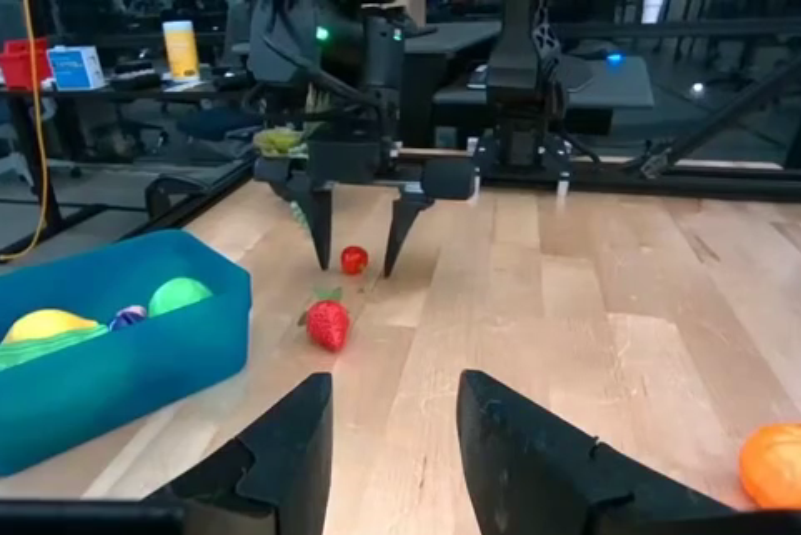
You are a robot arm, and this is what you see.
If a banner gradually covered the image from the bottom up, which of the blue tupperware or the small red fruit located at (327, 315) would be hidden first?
the blue tupperware

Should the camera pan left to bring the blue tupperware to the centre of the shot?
yes

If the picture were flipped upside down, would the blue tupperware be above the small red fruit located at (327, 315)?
yes

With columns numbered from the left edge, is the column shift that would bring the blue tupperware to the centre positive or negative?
positive

